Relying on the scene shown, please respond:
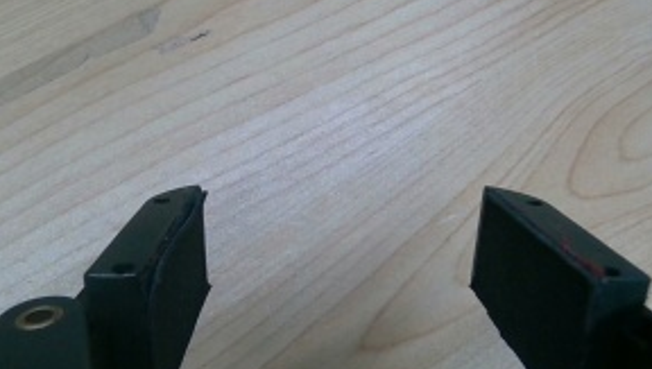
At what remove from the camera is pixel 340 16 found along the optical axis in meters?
0.168

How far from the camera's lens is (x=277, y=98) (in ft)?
0.500

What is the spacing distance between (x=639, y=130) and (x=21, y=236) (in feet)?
0.606

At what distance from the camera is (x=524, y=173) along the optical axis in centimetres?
14.8

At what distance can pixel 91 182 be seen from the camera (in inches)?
5.37

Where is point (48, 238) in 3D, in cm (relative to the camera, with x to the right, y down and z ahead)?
(-7.6, 1.5, 12.9)

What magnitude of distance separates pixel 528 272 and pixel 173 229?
5.7 centimetres

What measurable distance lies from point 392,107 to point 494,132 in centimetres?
3.2

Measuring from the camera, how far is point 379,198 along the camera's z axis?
141 mm

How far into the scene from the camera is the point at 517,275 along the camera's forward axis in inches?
3.07

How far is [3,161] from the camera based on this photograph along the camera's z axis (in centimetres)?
13.7

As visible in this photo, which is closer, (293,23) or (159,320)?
(159,320)

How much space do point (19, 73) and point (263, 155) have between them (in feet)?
0.270

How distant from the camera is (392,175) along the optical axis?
0.475ft

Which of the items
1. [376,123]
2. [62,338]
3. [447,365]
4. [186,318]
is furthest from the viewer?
[376,123]

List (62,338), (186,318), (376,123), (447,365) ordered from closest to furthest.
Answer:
1. (62,338)
2. (186,318)
3. (447,365)
4. (376,123)

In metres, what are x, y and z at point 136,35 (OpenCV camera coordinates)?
(-0.062, -0.049, 0.158)

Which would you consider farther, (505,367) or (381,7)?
(381,7)

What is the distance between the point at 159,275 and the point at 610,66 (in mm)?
160

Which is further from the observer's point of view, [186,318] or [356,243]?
[356,243]

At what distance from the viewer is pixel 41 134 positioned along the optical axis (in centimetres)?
14.1

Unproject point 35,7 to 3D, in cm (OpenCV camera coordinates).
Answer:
(-9.7, -5.9, 15.9)

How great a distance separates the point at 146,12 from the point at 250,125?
2.23 inches
